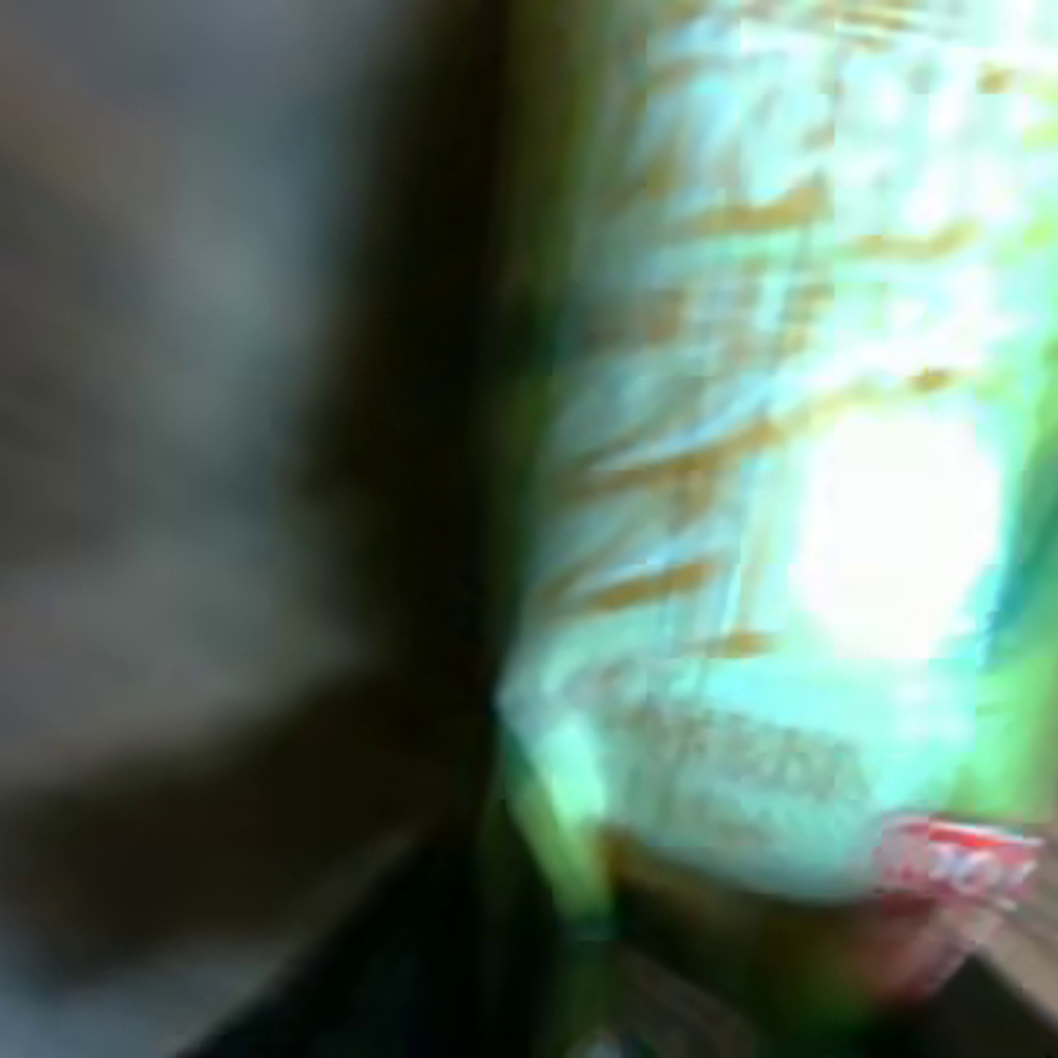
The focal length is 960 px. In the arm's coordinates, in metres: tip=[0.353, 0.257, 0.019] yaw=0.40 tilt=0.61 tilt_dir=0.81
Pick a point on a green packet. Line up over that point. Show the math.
Green packet: at (877, 204)
Going straight down, the gripper lands at: (521, 773)
Gap right in the picture: about 0.009 m
Gap up in the picture: about 0.062 m
Picture right, in the arm's axes = (cos(yaw), sin(yaw)) = (cos(0.40), sin(0.40)) = (0.921, 0.389)
Picture up, in the arm's axes = (-sin(yaw), cos(yaw)) = (-0.389, 0.921)
Move = gap right * picture right + gap up * picture up = 0.009 * (0.921, 0.389) + 0.062 * (-0.389, 0.921) = (-0.016, 0.061) m
New position = tip + move = (0.353, 0.257) + (-0.016, 0.061) = (0.337, 0.318) m
Length of the move = sqrt((-0.016)^2 + 0.061^2) = 0.063 m
Already lined up (within 0.02 m)? 0.063 >= 0.02, so no
